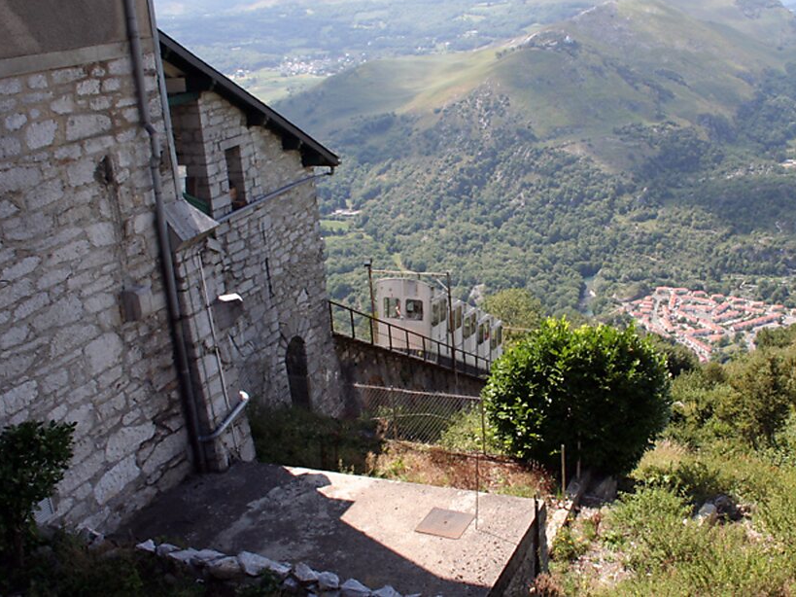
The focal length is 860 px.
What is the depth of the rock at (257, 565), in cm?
666.0
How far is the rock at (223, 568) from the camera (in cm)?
664.5
